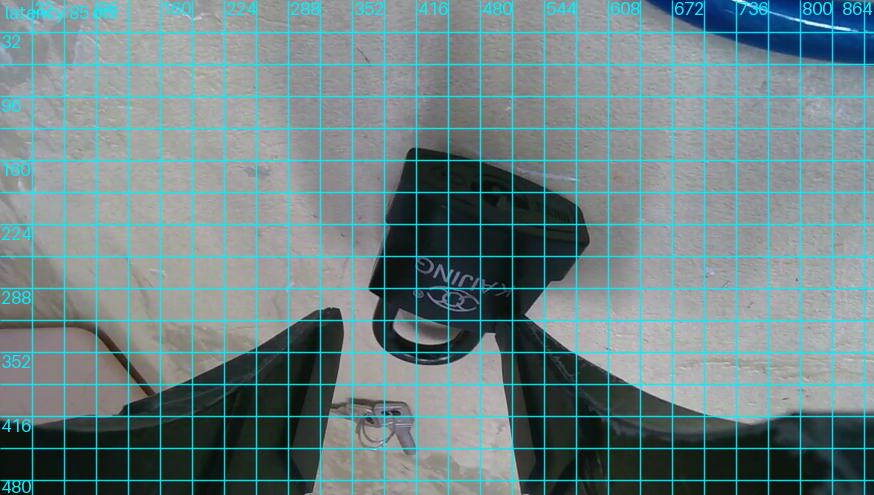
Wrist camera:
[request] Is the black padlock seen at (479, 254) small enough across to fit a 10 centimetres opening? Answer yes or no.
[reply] yes
